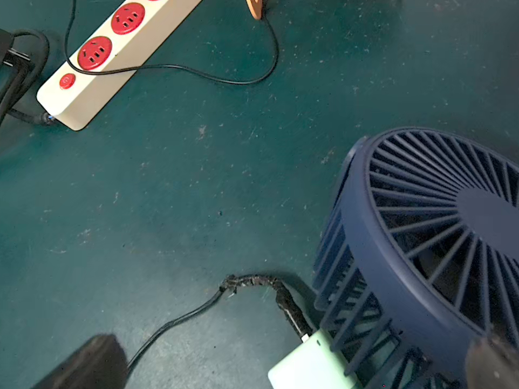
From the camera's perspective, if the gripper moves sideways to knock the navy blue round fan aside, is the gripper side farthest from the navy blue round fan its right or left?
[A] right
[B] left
B

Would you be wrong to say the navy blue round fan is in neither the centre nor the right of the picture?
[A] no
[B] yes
B

